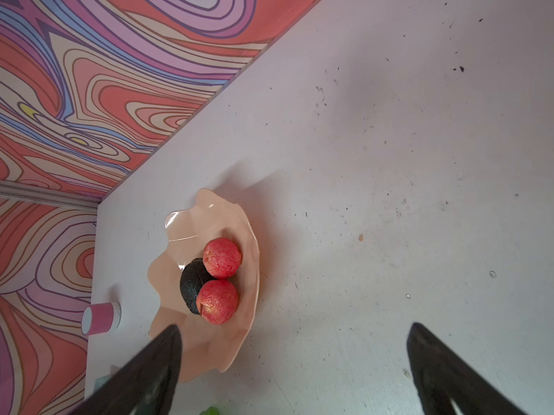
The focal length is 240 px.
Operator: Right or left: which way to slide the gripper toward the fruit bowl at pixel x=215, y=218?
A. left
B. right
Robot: A.
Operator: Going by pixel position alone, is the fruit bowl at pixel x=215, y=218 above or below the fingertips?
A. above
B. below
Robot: A.
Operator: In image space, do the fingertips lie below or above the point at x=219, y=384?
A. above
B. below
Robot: A.
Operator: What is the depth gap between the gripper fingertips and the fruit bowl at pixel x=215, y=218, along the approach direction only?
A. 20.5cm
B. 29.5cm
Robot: B.
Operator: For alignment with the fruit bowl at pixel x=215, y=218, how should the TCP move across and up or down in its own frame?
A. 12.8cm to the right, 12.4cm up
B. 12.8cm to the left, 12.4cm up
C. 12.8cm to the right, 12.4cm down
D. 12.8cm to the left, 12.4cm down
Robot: D.
